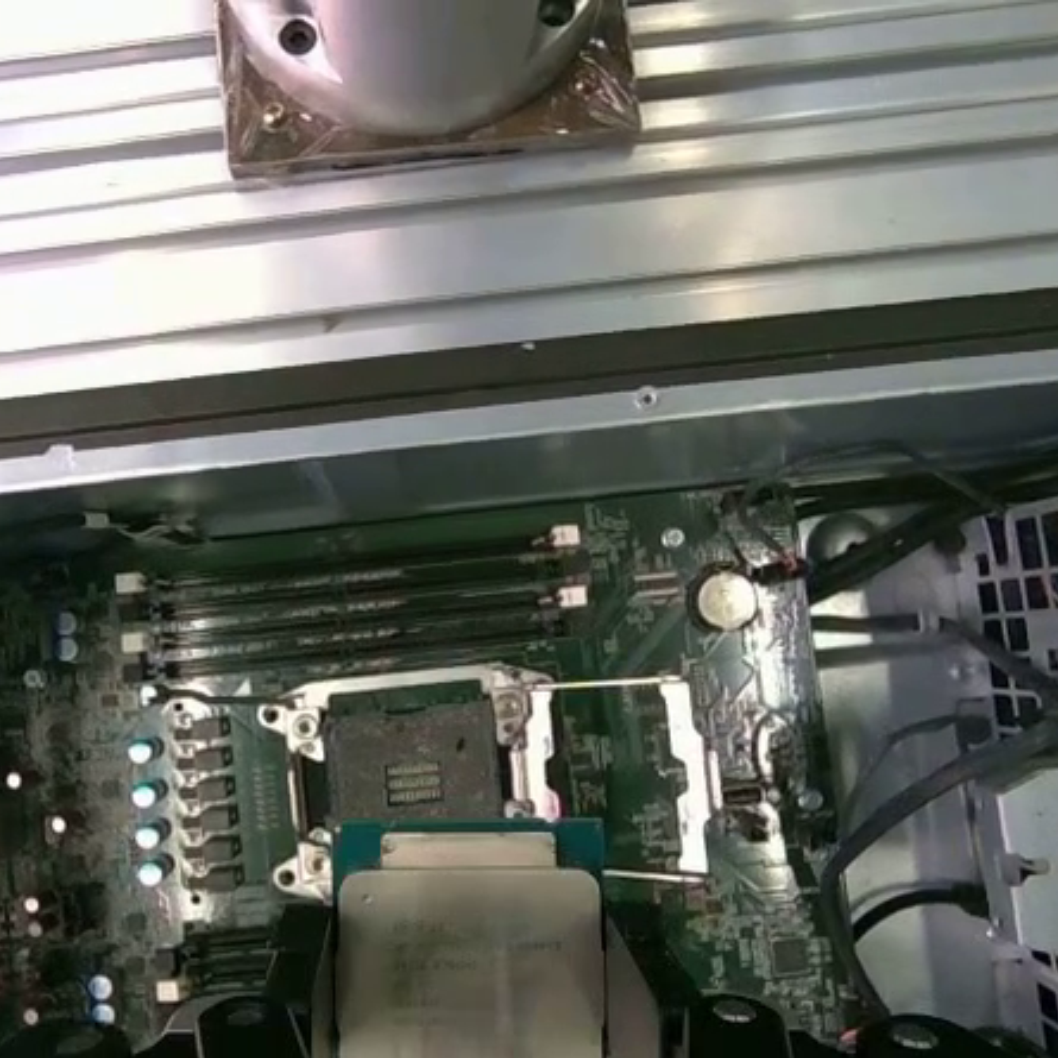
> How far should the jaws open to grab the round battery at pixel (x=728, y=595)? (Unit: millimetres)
23 mm
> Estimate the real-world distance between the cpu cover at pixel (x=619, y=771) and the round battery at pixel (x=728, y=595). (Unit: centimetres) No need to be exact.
7 cm
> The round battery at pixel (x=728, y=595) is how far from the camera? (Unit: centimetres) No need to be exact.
32 cm
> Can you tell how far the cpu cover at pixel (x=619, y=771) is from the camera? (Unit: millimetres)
324 mm
